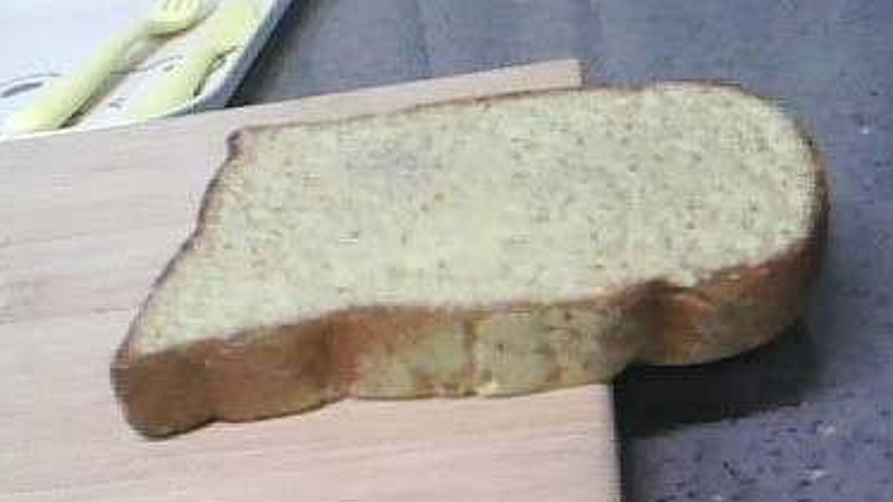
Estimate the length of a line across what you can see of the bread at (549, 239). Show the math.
Physical span ~ 14.0 cm
Opposite edges: (157, 285), (828, 207)
Span in the image = sqrt((828 - 157)**2 + (285 - 207)**2) = 676 px
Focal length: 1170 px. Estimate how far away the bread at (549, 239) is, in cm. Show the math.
Distance = focal length * physical span / span in the image = 1170 * 14.0 / 676 = 24.2 cm
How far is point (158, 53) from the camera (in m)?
0.502
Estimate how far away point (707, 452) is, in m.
0.229
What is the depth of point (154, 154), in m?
0.366
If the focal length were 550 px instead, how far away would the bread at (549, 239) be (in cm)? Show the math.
Distance = focal length * physical span / span in the image = 550 * 14.0 / 676 = 11.4 cm
